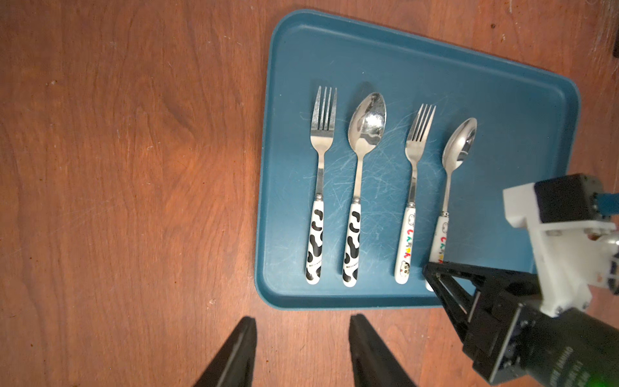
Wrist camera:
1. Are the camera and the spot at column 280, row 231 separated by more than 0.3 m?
no
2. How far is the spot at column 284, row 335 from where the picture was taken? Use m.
~0.240 m
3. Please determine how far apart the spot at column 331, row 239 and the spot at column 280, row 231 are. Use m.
~0.056 m
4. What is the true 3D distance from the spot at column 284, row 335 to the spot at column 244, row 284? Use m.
~0.072 m
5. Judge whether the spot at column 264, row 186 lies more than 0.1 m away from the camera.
yes
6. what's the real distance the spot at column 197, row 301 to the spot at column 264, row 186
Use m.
~0.128 m
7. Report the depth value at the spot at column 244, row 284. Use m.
~0.224 m
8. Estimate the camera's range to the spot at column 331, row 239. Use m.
~0.231 m
